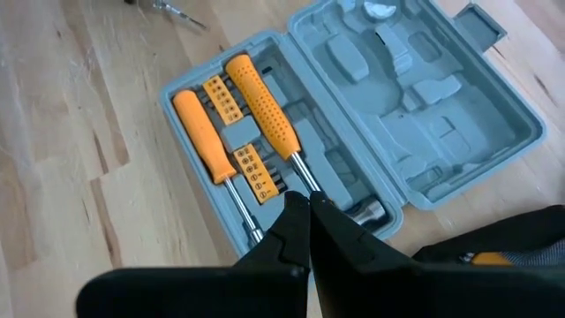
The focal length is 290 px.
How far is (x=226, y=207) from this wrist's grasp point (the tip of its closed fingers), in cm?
12.6

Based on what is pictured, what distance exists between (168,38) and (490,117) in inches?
12.17

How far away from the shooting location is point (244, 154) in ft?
0.767

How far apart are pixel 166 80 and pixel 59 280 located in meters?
0.200

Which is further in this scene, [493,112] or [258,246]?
[493,112]

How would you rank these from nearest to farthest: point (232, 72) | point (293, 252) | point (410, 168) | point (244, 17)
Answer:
point (293, 252) → point (410, 168) → point (232, 72) → point (244, 17)

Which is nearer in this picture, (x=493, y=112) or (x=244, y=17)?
(x=493, y=112)

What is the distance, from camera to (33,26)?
31.4 cm

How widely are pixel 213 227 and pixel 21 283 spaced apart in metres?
0.173

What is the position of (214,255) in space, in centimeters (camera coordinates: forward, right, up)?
(23.6, -5.7, -7.8)

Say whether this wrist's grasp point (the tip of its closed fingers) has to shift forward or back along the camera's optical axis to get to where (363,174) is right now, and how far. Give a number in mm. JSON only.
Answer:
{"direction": "forward", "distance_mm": 108}

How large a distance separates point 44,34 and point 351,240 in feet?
1.313

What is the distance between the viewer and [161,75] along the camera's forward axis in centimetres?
28.4

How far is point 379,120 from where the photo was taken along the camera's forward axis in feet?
0.770

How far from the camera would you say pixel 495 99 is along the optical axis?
22.9 cm

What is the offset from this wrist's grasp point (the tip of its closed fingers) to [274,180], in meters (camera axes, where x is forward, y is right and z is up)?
(0.119, -0.017, 0.003)

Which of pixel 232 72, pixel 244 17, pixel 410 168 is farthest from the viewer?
pixel 244 17

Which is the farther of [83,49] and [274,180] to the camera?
[83,49]

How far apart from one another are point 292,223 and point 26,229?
299 millimetres

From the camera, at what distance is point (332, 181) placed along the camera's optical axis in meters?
0.223

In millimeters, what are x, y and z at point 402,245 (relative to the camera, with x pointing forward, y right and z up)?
(226, 94, -67)

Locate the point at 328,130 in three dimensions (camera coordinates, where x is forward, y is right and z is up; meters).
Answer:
(0.232, 0.037, 0.025)

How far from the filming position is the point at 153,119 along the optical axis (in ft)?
0.894

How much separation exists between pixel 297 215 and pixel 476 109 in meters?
0.225

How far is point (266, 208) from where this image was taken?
8.74 inches

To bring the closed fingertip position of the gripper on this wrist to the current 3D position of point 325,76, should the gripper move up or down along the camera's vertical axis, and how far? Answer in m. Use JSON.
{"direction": "up", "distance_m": 0.089}

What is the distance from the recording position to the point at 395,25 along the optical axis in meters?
0.255
